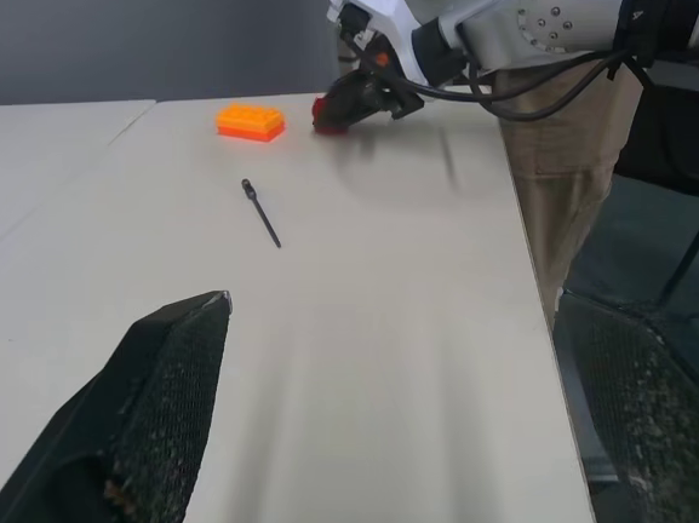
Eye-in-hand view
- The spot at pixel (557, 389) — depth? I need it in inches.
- 8.3 in
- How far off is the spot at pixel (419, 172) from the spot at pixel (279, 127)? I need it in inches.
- 6.5 in
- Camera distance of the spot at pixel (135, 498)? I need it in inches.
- 2.4 in
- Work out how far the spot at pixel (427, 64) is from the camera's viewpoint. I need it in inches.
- 14.7 in
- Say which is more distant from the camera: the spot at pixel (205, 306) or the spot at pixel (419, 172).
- the spot at pixel (419, 172)
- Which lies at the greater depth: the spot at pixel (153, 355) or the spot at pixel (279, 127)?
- the spot at pixel (279, 127)
